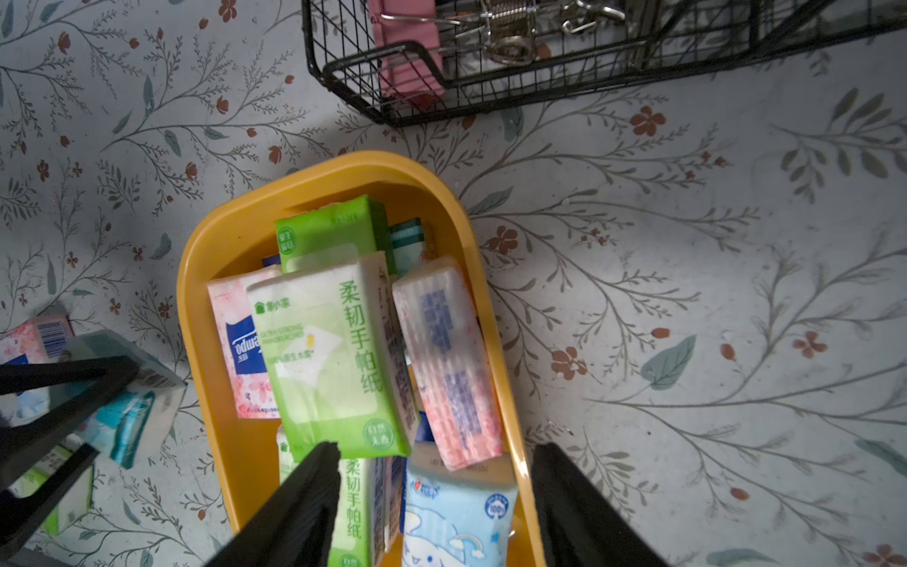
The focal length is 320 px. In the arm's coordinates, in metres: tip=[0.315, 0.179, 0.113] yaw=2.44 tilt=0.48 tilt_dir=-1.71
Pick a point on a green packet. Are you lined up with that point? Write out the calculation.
Green packet: at (322, 315)
Going straight down, the gripper lands at: (464, 406)
Offset right in the picture ~ -0.052 m
Offset up in the picture ~ 0.034 m
Picture right, in the arm's axes = (cos(yaw), sin(yaw)) = (cos(2.44), sin(2.44)) = (-0.764, 0.645)
Picture up, in the arm's axes = (-sin(yaw), cos(yaw)) = (-0.645, -0.764)
Move = offset right * picture right + offset up * picture up = -0.052 * (-0.764, 0.645) + 0.034 * (-0.645, -0.764) = (0.018, -0.060) m
Goal = tip + move = (0.315, 0.179) + (0.018, -0.060) = (0.333, 0.119) m
Distance to move = sqrt(0.018**2 + (-0.060)**2) = 0.063 m
Lined up (within 0.02 m)? 0.063 >= 0.02, so no
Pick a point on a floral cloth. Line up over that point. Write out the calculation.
Floral cloth: at (688, 215)
Going straight down, the gripper lands at: (464, 406)
Offset right in the picture ~ 0.104 m
Offset up in the picture ~ 0.077 m
Picture right, in the arm's axes = (cos(yaw), sin(yaw)) = (cos(2.44), sin(2.44)) = (-0.764, 0.645)
Picture up, in the arm's axes = (-sin(yaw), cos(yaw)) = (-0.645, -0.764)
Move = offset right * picture right + offset up * picture up = 0.104 * (-0.764, 0.645) + 0.077 * (-0.645, -0.764) = (-0.129, 0.008) m
Goal = tip + move = (0.315, 0.179) + (-0.129, 0.008) = (0.186, 0.187) m
Distance to move = sqrt((-0.129)**2 + 0.008**2) = 0.129 m
Lined up to begin with (within 0.02 m)? 0.129 >= 0.02, so no
